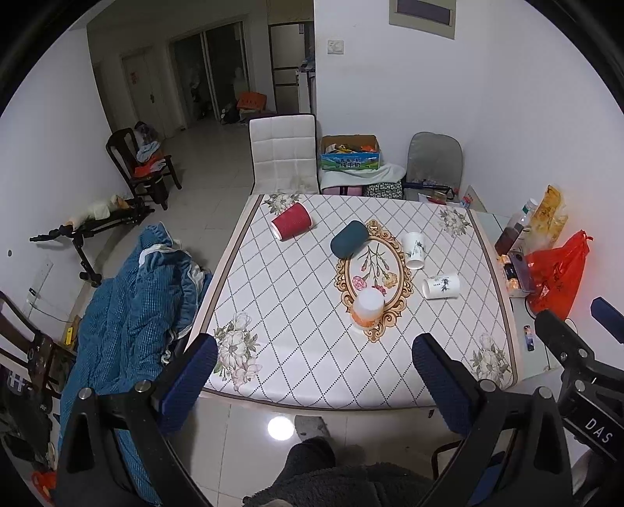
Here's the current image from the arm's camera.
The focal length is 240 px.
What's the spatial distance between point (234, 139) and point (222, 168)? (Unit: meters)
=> 0.87m
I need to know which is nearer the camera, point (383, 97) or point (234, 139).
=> Point (383, 97)
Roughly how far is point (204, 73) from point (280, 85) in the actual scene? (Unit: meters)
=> 1.77m
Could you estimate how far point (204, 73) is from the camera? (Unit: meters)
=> 3.15m
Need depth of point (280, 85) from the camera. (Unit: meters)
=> 3.05m
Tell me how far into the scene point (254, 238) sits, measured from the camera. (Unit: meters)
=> 0.74m
